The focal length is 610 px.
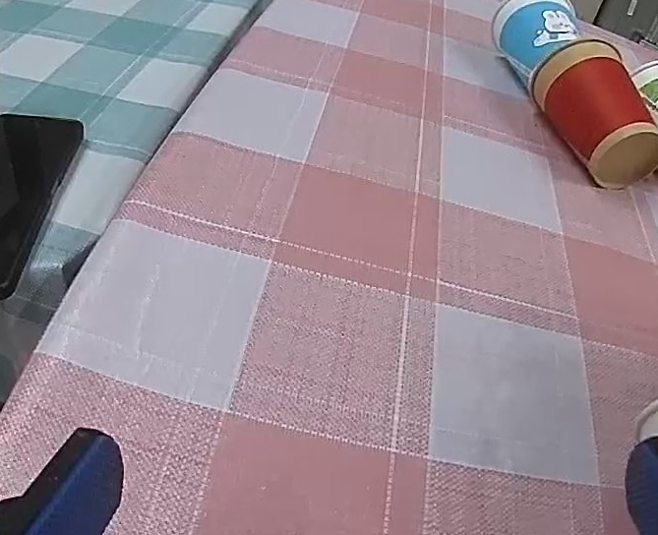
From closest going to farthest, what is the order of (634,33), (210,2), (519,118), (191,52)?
(519,118)
(191,52)
(210,2)
(634,33)

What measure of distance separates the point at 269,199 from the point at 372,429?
0.420 feet

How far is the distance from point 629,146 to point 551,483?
226mm

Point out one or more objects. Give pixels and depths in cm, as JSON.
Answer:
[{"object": "black phone", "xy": [1, 205], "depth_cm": 35.7}]

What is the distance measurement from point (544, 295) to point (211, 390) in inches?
6.58

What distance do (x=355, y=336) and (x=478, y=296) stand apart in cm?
6.8

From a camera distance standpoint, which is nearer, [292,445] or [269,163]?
[292,445]

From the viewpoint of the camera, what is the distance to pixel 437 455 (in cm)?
21.3

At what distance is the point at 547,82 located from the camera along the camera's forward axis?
378mm

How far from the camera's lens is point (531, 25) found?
41.2 centimetres

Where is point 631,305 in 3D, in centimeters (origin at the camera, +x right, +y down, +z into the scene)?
(16.0, 2.1, 29.2)

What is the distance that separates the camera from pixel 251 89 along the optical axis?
359 millimetres

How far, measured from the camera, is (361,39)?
17.39 inches

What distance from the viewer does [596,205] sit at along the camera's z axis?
0.35m

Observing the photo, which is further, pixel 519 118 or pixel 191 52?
pixel 191 52

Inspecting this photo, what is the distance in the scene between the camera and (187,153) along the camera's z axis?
304 mm

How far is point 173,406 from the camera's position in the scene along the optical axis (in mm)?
207

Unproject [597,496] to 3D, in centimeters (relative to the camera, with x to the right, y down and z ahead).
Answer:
(10.5, 9.1, 21.0)
